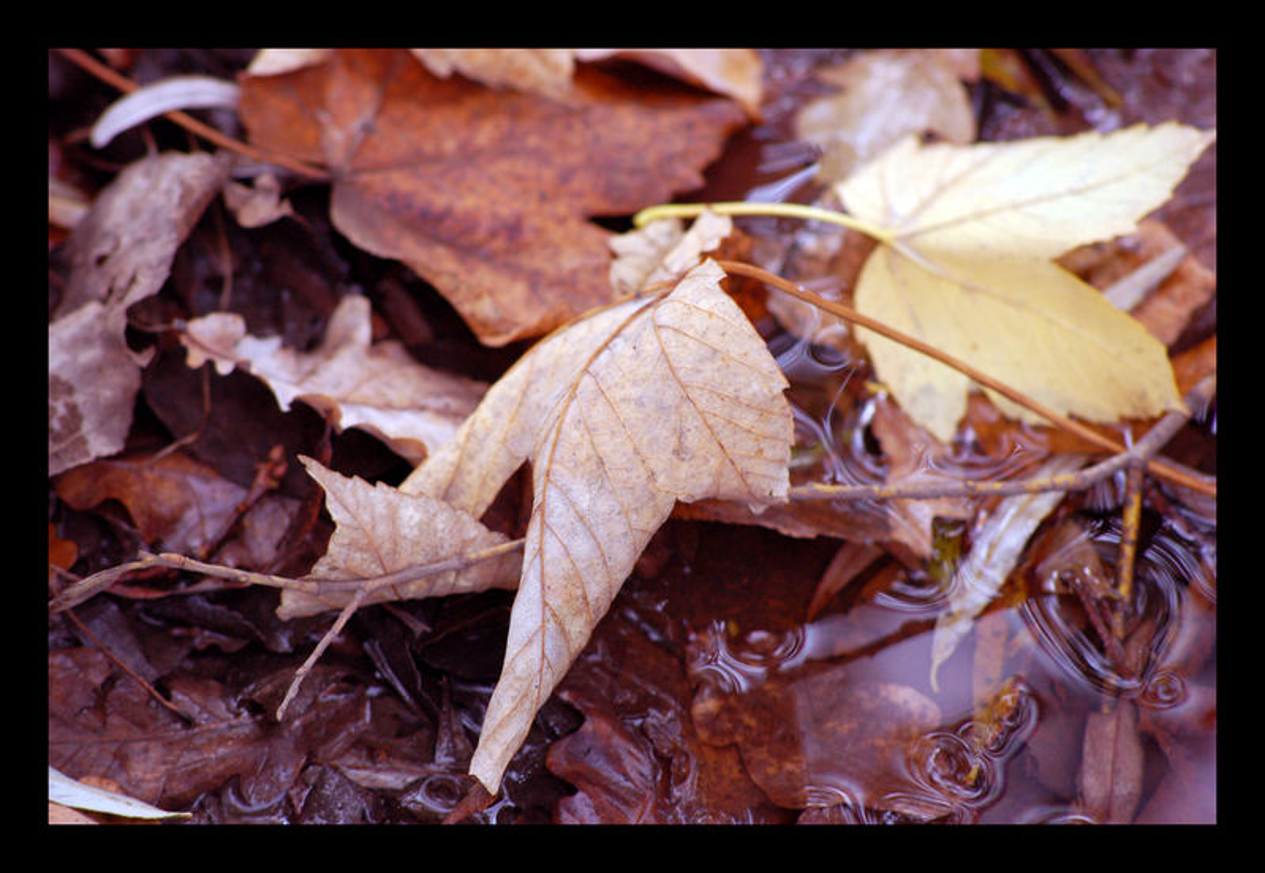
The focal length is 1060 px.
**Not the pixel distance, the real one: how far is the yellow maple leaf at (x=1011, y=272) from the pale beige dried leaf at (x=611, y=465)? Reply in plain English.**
Measured point to point, the yellow maple leaf at (x=1011, y=272) and the pale beige dried leaf at (x=611, y=465) are 3.2 in apart.

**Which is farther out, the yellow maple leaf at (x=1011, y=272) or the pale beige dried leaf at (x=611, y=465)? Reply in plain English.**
Between the yellow maple leaf at (x=1011, y=272) and the pale beige dried leaf at (x=611, y=465), the greater distance from the camera belongs to the yellow maple leaf.

